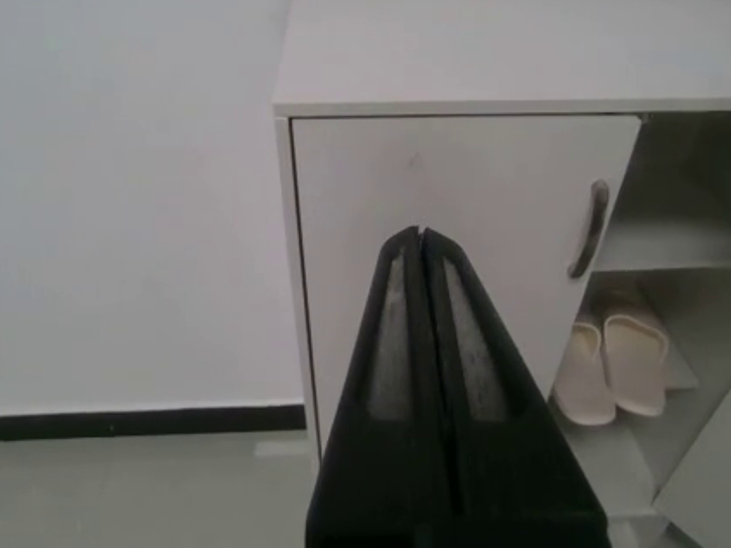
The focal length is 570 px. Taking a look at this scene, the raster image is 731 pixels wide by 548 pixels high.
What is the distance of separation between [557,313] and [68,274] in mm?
621

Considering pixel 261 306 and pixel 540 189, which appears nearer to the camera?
pixel 540 189

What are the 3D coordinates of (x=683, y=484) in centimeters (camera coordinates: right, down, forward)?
(39.8, 26.4, 70.5)

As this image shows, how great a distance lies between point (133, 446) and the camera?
3.159 feet

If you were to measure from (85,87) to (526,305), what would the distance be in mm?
501

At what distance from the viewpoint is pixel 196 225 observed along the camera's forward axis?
0.716 meters

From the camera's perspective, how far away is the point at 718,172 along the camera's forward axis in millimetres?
642

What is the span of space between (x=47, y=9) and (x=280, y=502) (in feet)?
2.390

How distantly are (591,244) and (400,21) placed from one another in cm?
24.2

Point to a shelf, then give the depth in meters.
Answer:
(683,249), 0.567 meters

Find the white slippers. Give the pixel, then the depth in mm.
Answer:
(617, 365), 682 mm

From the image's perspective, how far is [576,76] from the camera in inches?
15.12

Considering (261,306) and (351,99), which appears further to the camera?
(261,306)

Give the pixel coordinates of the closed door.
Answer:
(512,213)

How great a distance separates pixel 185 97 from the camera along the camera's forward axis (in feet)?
2.017

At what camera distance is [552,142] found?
1.231 feet

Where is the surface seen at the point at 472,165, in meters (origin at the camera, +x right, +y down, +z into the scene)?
(0.072, -0.073, 0.382)

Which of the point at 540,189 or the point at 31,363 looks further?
the point at 31,363

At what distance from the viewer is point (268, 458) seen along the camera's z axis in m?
0.949

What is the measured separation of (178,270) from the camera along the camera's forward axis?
76.3 cm
